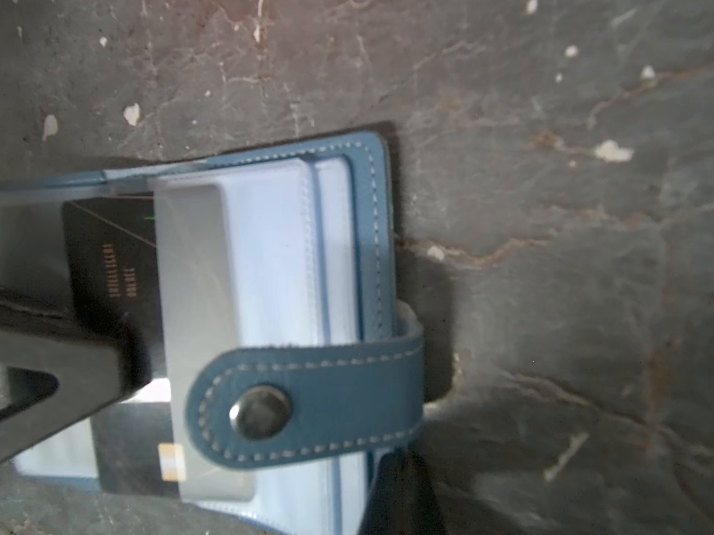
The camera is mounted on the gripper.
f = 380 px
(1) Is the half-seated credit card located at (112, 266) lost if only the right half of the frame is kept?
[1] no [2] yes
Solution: 2
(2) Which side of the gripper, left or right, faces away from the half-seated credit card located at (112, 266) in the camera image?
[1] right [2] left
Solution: 1
